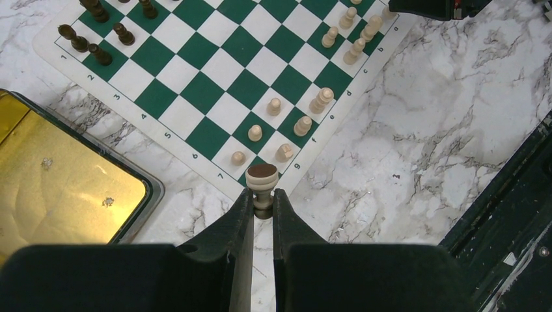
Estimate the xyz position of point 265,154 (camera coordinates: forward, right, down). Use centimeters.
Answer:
(32.4, -1.5, -0.6)

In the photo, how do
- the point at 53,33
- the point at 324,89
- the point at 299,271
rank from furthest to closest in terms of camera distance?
the point at 53,33, the point at 324,89, the point at 299,271

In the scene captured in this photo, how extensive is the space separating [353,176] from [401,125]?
0.09 meters

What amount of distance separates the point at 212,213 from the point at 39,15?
0.979ft

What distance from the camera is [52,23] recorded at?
31.6 cm

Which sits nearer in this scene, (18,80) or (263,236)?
(263,236)

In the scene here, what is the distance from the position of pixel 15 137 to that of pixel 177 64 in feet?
0.61

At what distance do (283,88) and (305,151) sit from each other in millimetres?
80

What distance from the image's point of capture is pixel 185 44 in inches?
12.94

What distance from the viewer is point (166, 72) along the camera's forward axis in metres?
0.32

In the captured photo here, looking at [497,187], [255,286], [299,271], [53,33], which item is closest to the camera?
[299,271]

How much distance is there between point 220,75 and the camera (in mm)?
328

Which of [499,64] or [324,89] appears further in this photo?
[499,64]

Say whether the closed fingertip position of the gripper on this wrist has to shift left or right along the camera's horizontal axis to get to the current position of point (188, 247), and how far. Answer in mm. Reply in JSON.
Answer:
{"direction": "left", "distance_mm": 17}

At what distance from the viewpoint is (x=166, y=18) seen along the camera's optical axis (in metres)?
0.33

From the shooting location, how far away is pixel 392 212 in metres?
0.33

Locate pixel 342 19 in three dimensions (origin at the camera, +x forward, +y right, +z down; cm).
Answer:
(34.8, 7.8, -17.3)

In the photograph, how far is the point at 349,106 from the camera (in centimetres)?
34.2

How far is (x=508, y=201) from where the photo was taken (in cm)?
35.0

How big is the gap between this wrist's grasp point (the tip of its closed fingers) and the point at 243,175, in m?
0.17

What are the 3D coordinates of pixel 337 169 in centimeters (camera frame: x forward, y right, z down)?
(33.2, 6.9, 1.2)

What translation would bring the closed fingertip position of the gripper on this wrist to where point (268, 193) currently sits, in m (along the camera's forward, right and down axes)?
(-0.014, 0.002, -0.003)

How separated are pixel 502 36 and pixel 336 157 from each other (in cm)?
29.2

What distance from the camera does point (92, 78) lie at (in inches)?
12.32

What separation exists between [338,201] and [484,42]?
0.30 m

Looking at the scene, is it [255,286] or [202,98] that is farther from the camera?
[202,98]

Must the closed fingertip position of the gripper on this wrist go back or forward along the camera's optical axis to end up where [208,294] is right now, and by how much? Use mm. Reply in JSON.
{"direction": "back", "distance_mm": 100}
